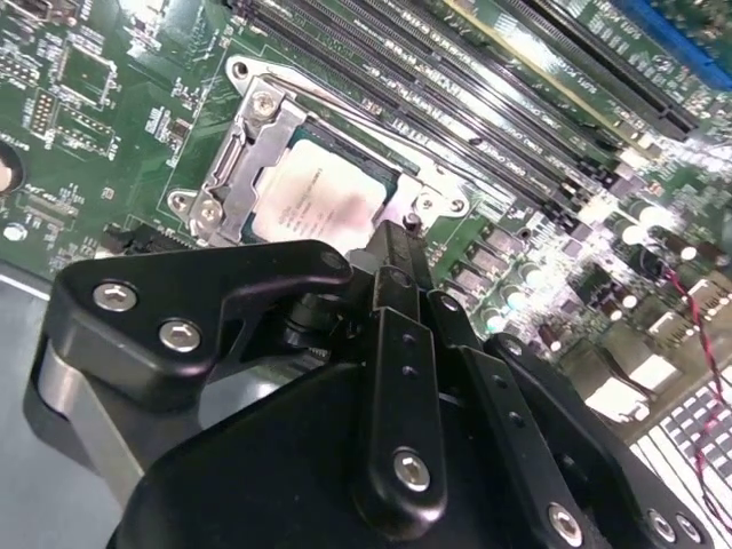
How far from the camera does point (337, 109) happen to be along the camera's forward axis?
0.16m

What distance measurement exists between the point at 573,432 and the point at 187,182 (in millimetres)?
156

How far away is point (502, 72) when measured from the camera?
15.9 centimetres

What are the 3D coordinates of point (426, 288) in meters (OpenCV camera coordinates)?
(0.019, 0.005, 0.137)

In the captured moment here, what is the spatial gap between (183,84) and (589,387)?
0.668 feet

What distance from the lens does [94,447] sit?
0.229ft

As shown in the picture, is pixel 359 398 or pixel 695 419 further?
pixel 695 419

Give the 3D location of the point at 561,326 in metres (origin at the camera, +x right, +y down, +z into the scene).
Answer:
(0.092, 0.026, 0.211)

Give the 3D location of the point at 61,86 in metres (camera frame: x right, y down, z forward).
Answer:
(-0.108, -0.066, 0.159)

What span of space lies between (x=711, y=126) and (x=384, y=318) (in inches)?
6.31

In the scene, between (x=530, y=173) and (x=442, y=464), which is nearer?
(x=442, y=464)

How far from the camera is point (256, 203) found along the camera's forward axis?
0.17 meters

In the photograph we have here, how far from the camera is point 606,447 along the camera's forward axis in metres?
0.10

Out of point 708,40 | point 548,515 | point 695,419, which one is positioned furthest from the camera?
point 695,419

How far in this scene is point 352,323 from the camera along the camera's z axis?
0.379ft

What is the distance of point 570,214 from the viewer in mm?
171

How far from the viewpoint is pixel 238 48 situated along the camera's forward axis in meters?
0.15

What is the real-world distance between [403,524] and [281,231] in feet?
0.44

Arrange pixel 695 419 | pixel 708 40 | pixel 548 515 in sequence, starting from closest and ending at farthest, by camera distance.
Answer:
pixel 548 515, pixel 708 40, pixel 695 419

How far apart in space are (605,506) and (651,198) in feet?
0.46

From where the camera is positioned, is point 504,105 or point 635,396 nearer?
point 504,105

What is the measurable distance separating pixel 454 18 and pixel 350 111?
46 mm

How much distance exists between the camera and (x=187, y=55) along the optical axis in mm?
156
